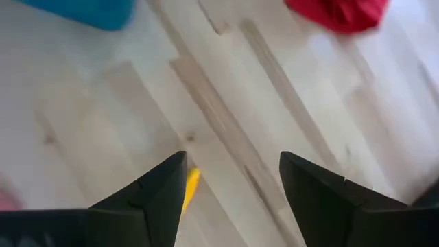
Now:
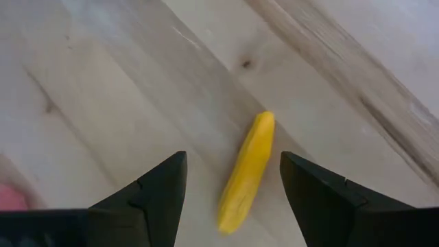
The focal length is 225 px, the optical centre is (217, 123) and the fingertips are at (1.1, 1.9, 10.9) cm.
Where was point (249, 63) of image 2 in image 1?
[192, 138]
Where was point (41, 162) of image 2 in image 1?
[33, 178]
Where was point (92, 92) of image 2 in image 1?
[87, 136]
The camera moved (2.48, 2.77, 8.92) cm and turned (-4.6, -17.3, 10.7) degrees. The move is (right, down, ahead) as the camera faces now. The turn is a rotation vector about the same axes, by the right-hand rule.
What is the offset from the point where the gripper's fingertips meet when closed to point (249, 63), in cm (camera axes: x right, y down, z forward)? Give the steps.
Same point in image 1: (192, 138)
Lens distortion: small
With the camera's turn undone = (192, 138) rotated by (4.6, 17.3, -10.7) degrees = (262, 118)
Shift in y = 118 - 63 = 55 px
Pixels from centre = 118 - 123 = -5 px
Depth = (focal length × move down - pixels from centre × move ahead) / shift = (225 × 2.77 - (-5) × 8.92) / 55 = (623.25 - (-44.6)) / 55 = 667.85 / 55 = 12.1 cm
Right of the camera = (x - centre x) × depth / focal length = (249 - 217) × 12.1 / 225 = 1.7 cm
Down from the camera = (y - centre y) × depth / focal length = (63 - 123) × 12.1 / 225 = -3.2 cm
From the fingertips = (right, down, depth) - fingertips = (1.7, -3.2, 12.1) - (1.1, 1.9, 10.9) = (0.6, -5.1, 1.2) cm
Between the fingers? no
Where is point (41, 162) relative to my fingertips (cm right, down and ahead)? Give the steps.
Same point in image 1: (33, 178)
Lens distortion: small
With the camera's turn undone = (33, 178) rotated by (4.6, 17.3, -10.7) degrees = (137, 174)
Shift in x = 137 - 41 = 96 px
Pixels from centre = 137 - 217 = -80 px
Depth = (focal length × move right - pixels from centre × move ahead) / shift = (225 × 2.48 - (-80) × 8.92) / 96 = (558 - (-713.6)) / 96 = 1271.6 / 96 = 13.2 cm
Right of the camera ≈ -10.5 cm
Down from the camera ≈ 2.3 cm
From the fingertips = (right, down, depth) - fingertips = (-10.5, 2.3, 13.2) - (1.1, 1.9, 10.9) = (-11.6, 0.4, 2.3) cm
Between the fingers? no
